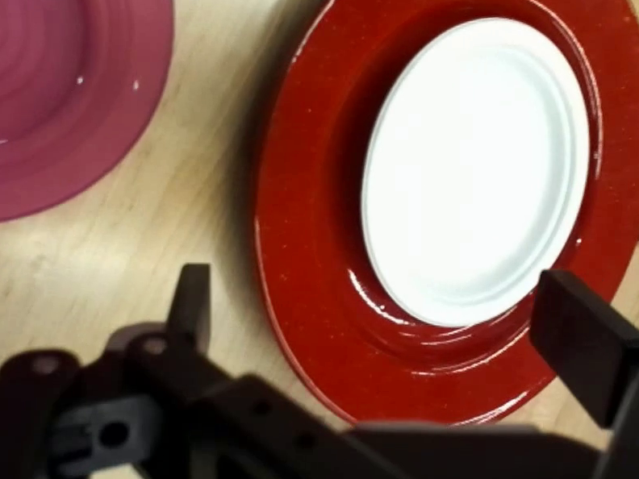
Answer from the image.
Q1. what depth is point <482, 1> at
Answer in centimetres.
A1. The distance from the camera to point <482, 1> is 28.0 cm.

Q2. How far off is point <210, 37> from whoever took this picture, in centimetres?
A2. Point <210, 37> lies at roughly 23.0 cm from the camera.

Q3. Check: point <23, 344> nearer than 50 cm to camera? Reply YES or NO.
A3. YES

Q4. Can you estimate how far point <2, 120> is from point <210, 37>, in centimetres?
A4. The straight-line distance between point <210, 37> and point <2, 120> is 8.4 cm.

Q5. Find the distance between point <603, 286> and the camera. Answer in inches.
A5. The distance from the camera to point <603, 286> is 14.3 in.

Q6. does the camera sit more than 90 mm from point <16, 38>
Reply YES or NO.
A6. YES

